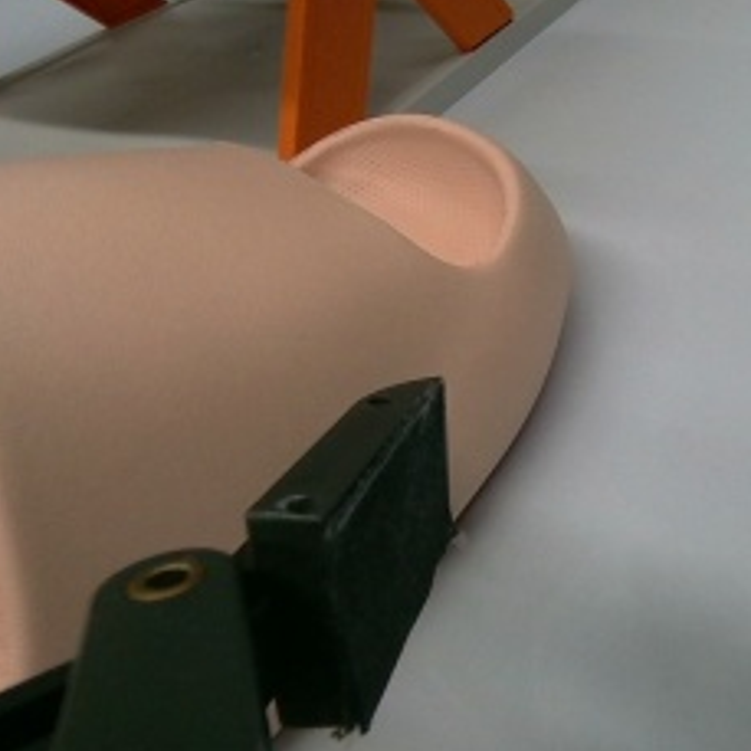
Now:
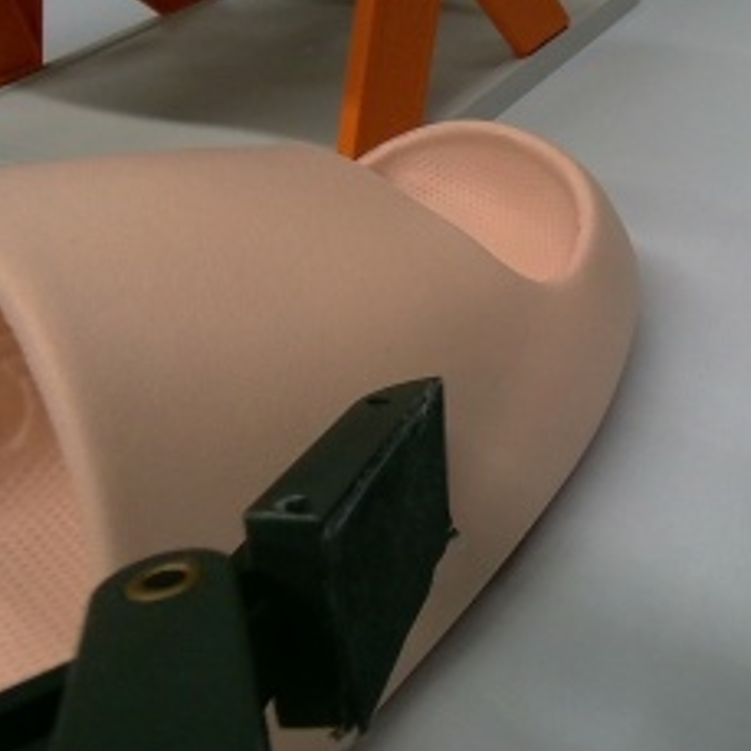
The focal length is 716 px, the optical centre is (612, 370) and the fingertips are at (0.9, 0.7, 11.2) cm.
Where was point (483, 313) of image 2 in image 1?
[405, 300]
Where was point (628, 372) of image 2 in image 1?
[561, 353]
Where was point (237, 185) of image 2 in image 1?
[146, 184]
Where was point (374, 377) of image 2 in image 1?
[289, 366]
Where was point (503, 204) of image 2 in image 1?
[436, 196]
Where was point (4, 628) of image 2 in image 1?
out of view
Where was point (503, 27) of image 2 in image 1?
[444, 24]
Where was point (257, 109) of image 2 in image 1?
[202, 117]
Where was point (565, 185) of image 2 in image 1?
[494, 174]
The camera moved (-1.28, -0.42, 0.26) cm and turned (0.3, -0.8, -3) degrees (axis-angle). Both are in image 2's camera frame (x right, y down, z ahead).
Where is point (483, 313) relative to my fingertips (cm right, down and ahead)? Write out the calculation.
Match in image 1: (405, 300)
Lens distortion: small
Corrected for the turn = (405, 300) rotated by (-0.3, 0.8, 3) degrees = (420, 294)
Disparity in x = 420 - 483 = -63 px
Pixels from centre = 420 - 612 = -192 px
Depth = (focal length · move right - pixels from centre · move ahead) / disparity = (716 · (-1.28) - (-192) · 0.26) / (-63) = (-916.48 - (-49.92)) / (-63) = -866.56 / (-63) = 13.8 cm
Right of the camera = (x - centre x) · depth / focal length = (483 - 612) · 13.8 / 716 = -2.5 cm
Down from the camera = (y - centre y) · depth / focal length = (313 - 370) · 13.8 / 716 = -1.1 cm
Offset = (right, down, depth) - fingertips = (-2.5, -1.1, 13.8) - (0.9, 0.7, 11.2) = (-3.4, -1.8, 2.6) cm
Between the fingers? no
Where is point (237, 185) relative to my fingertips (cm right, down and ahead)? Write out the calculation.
Match in image 1: (146, 184)
Lens distortion: small
Corrected for the turn = (146, 184) rotated by (-0.3, 0.8, 3) degrees = (171, 166)
Disparity in x = 171 - 237 = -66 px
Pixels from centre = 171 - 612 = -441 px
Depth = (focal length · move right - pixels from centre · move ahead) / disparity = (716 · (-1.28) - (-441) · 0.26) / (-66) = (-916.48 - (-114.66)) / (-66) = -801.82 / (-66) = 12.1 cm
Right of the camera = (x - centre x) · depth / focal length = (237 - 612) · 12.1 / 716 = -6.3 cm
Down from the camera = (y - centre y) · depth / focal length = (185 - 370) · 12.1 / 716 = -3.1 cm
Offset = (right, down, depth) - fingertips = (-6.3, -3.1, 12.1) - (0.9, 0.7, 11.2) = (-7.2, -3.8, 0.9) cm
Between the fingers? no
